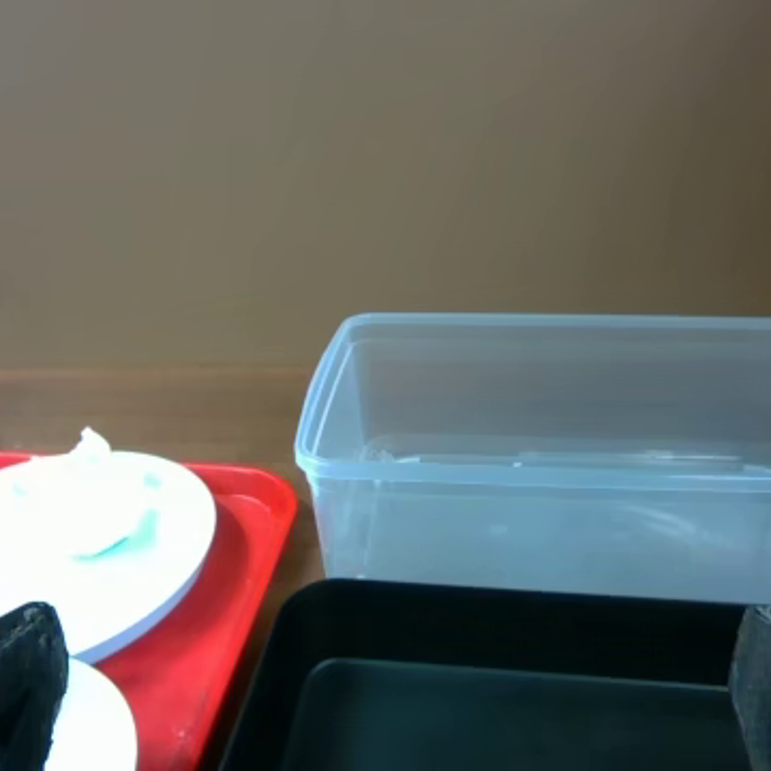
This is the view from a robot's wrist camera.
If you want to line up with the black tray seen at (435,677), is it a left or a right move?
Right
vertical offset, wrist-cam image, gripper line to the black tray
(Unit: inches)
Down by 7.1 inches
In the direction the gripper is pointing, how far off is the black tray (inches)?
Roughly 6.3 inches
